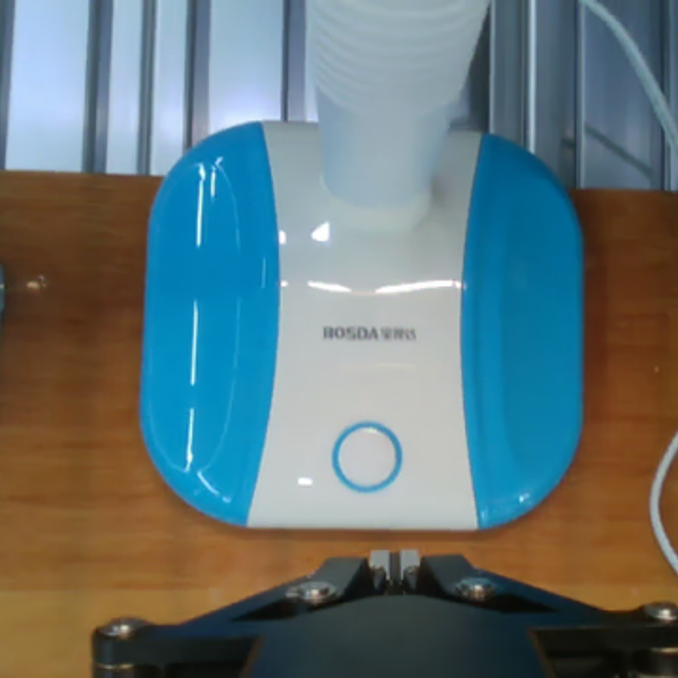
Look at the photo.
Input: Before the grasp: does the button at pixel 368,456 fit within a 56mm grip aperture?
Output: Yes.
